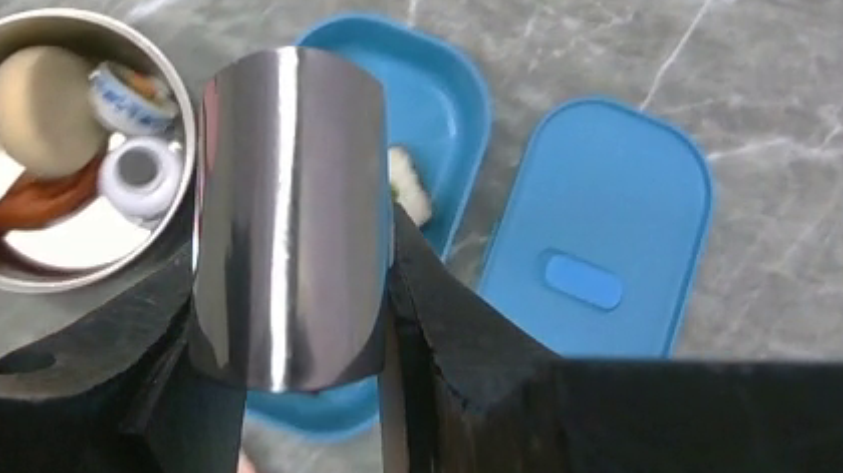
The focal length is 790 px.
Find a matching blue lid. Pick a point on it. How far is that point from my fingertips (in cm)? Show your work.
Where the fingertips would meet: pixel (313, 220), depth ≈ 14.9 cm
Matching blue lid: pixel (605, 221), depth ≈ 40.1 cm
Forward = object depth - fingertip depth = 40.1 - 14.9 = 25.2 cm
Right of the fingertips ≈ 13.9 cm
Down from the fingertips ≈ 3.2 cm
Distance = √(forward² + right² + down²) = √(25.2² + 13.9² + 3.2²) = 29.0 cm
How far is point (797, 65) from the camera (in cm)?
43.9
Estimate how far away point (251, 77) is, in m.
0.113
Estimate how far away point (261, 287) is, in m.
0.103
